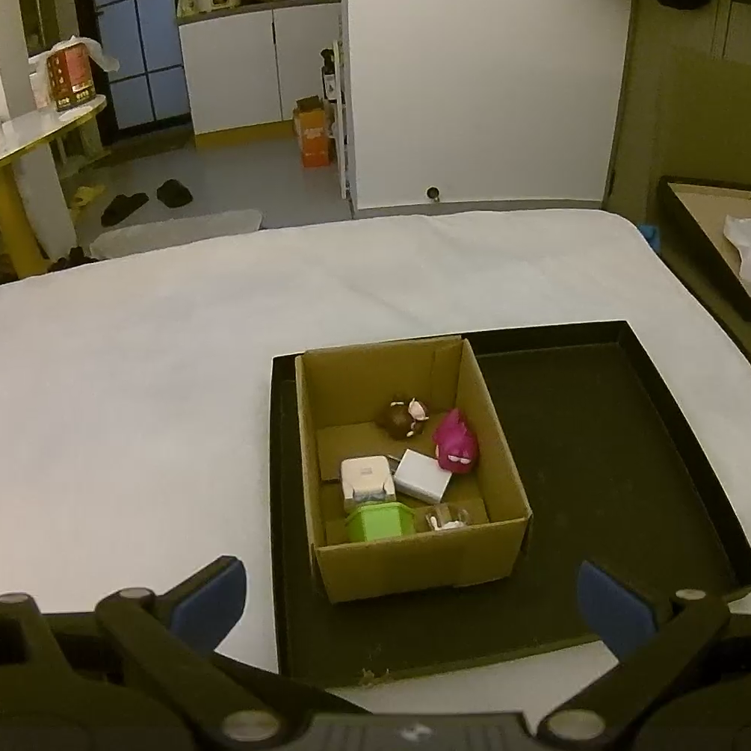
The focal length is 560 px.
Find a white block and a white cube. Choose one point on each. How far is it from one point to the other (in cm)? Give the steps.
White block: pixel (422, 476), depth ≈ 45.4 cm
White cube: pixel (366, 476), depth ≈ 42.6 cm
Difference in the image plane ≈ 4.4 cm
Depth difference = 45.4 − 42.6 = 2.8 cm
Total distance = √(difference in the image plane² + depth difference²) = √(4.4² + 2.8²) = 5.2 cm
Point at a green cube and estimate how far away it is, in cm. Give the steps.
Pixel: (379, 521)
Edges: (347, 523), (414, 518)
Size in the image = √((414 − 347)² + (523 − 518)²) = 67 px
Real size ≈ 4.9 cm
Distance = focal length × real size ÷ size in the image = 560 × 4.9 ÷ 67 = 41.0 cm
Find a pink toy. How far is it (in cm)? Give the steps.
Pixel: (457, 443)
Edges: (449, 410), (460, 474)
Size in the image = √((460 − 449)² + (474 − 410)²) = 65 px
Real size ≈ 5.7 cm
Distance = focal length × real size ÷ size in the image = 560 × 5.7 ÷ 65 = 49.1 cm
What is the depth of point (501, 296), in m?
0.679
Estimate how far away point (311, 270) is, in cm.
72.6
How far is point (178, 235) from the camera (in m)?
1.700
